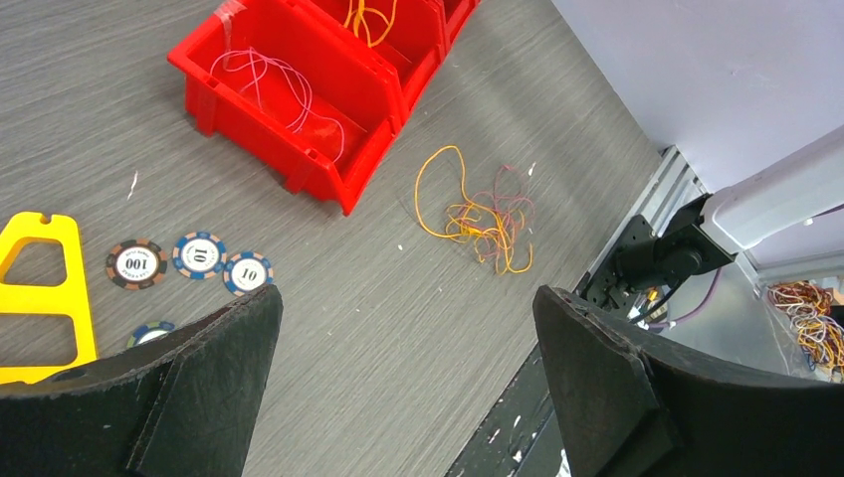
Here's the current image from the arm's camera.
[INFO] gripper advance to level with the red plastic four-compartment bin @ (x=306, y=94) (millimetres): 310
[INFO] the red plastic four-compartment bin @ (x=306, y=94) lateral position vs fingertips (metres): left by 0.11
